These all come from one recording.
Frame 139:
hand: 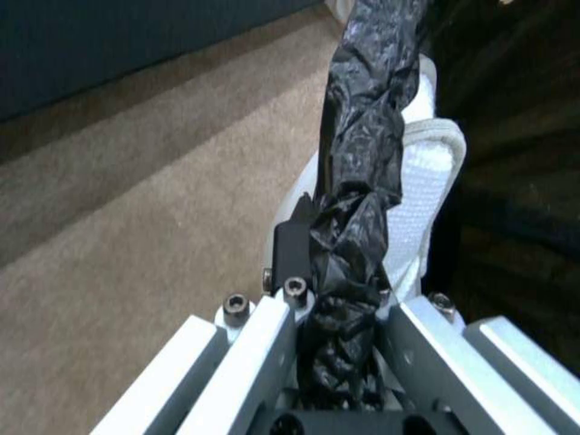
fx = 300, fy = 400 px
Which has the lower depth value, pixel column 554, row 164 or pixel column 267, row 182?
Pixel column 554, row 164.
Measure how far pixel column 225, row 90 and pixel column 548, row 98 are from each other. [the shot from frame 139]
0.589 m.
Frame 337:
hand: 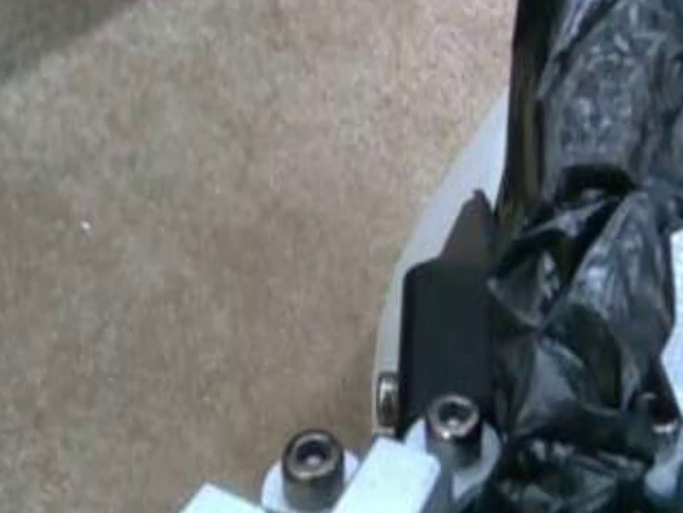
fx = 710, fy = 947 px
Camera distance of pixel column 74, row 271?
0.414 m.
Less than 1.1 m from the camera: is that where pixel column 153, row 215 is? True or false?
True.
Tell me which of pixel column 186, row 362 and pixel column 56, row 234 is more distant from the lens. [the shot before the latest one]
Pixel column 56, row 234.
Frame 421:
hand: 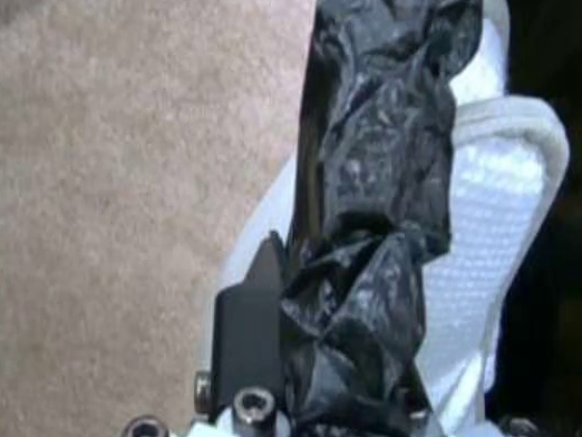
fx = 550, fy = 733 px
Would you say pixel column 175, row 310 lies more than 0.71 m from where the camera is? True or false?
False.
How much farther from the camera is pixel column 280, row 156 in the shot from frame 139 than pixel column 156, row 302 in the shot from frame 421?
0.132 m.
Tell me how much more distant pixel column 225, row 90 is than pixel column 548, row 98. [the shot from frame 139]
0.480 m.
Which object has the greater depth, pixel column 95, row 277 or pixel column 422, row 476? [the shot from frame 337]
Pixel column 95, row 277.
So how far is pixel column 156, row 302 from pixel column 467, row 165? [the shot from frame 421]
0.409 m.
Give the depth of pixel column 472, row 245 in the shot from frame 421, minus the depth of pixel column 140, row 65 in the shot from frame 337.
-0.322 m.
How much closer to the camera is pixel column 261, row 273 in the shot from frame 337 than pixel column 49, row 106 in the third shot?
0.101 m.
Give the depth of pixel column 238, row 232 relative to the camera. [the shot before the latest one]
0.443 m.
